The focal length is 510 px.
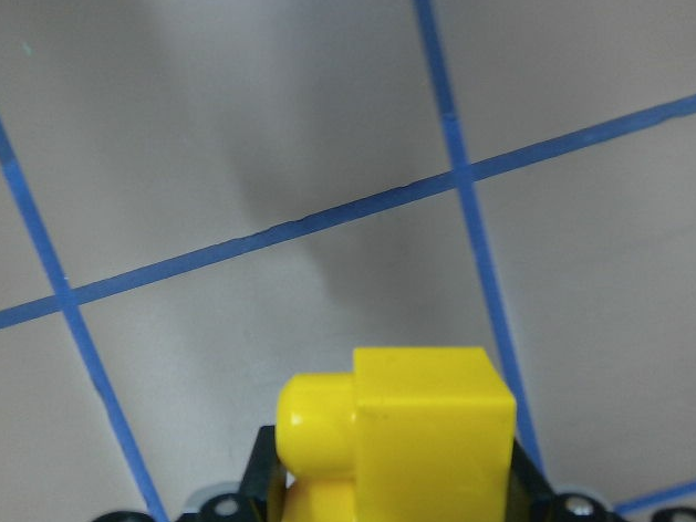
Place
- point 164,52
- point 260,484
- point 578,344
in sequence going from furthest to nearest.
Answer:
point 578,344 → point 164,52 → point 260,484

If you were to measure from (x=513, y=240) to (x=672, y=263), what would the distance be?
3.82 inches

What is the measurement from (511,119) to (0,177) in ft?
0.953

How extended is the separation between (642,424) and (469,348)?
0.240 meters

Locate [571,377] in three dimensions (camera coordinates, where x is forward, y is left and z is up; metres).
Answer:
(0.317, -0.138, -0.072)

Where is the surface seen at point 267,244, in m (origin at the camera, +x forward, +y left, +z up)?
(0.300, 0.047, 0.009)

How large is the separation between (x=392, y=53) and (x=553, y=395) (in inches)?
8.91

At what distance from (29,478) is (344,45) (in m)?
0.326

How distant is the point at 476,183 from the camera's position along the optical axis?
29.6cm

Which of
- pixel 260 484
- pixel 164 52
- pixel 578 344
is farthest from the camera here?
pixel 578 344

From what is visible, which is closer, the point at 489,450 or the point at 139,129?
the point at 489,450

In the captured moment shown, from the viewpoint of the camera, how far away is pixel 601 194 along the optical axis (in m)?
0.298

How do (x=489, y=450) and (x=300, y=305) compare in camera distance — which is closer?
(x=489, y=450)

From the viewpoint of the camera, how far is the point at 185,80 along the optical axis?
0.930 ft

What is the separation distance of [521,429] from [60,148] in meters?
0.321

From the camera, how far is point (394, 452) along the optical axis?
127mm

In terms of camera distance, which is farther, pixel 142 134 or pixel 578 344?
pixel 578 344

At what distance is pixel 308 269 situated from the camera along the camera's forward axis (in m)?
0.302

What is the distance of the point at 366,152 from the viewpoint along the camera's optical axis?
0.291 metres

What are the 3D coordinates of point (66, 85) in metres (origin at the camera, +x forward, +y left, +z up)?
(0.283, 0.155, 0.097)

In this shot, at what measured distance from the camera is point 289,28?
28.0 centimetres

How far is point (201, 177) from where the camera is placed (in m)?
0.292

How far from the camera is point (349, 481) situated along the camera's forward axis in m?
0.137
